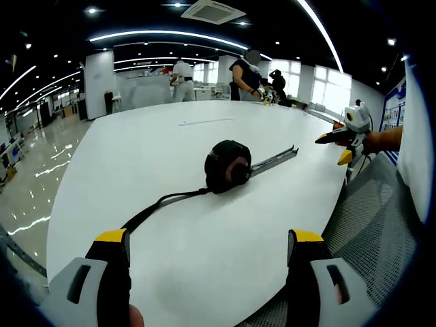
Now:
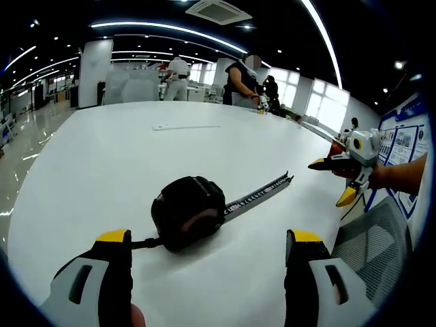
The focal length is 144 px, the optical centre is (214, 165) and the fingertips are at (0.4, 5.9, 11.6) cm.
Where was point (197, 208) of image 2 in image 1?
[236, 155]
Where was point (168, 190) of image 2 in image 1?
[216, 148]
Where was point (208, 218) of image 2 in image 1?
[242, 166]
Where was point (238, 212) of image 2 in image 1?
[259, 171]
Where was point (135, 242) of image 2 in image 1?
[190, 192]
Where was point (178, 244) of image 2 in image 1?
[222, 187]
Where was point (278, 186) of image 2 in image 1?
[286, 155]
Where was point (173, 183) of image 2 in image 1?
[217, 144]
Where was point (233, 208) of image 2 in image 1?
[255, 168]
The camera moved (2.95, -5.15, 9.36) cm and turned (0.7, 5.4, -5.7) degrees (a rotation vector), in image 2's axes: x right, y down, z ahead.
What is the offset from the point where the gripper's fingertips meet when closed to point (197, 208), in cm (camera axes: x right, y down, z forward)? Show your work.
In image 1: (236, 155)
Lens distortion: small
Without the rotation = (236, 155) rotated by (-0.7, -5.4, 5.7) degrees = (223, 158)
Disparity in y = 158 - 208 = -50 px
Pixels from centre = 158 - 165 = -7 px
Depth = (focal length * move down - pixels from centre * move ahead) / disparity = (144 * (-5.15) - (-7) * 9.36) / (-50) = (-741.6 - (-65.52)) / (-50) = -676.08 / (-50) = 13.5 cm
Right of the camera ≈ -1.7 cm
Down from the camera ≈ 4.2 cm
From the fingertips = (right, down, depth) - fingertips = (-1.7, 4.2, 13.5) - (0.4, 5.9, 11.6) = (-2.1, -1.7, 1.9) cm
Between the fingers? no
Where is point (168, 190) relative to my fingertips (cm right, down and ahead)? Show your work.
In image 1: (216, 148)
Lens distortion: small
Without the rotation = (216, 148) rotated by (-0.7, -5.4, 5.7) degrees = (204, 149)
Disparity in y = 149 - 190 = -41 px
Pixels from centre = 149 - 165 = -16 px
Depth = (focal length * move down - pixels from centre * move ahead) / disparity = (144 * (-5.15) - (-16) * 9.36) / (-41) = (-741.6 - (-149.76)) / (-41) = -591.84 / (-41) = 14.4 cm
Right of the camera ≈ -4.8 cm
Down from the camera ≈ 2.6 cm
From the fingertips = (right, down, depth) - fingertips = (-4.8, 2.6, 14.4) - (0.4, 5.9, 11.6) = (-5.2, -3.3, 2.8) cm
Between the fingers? no
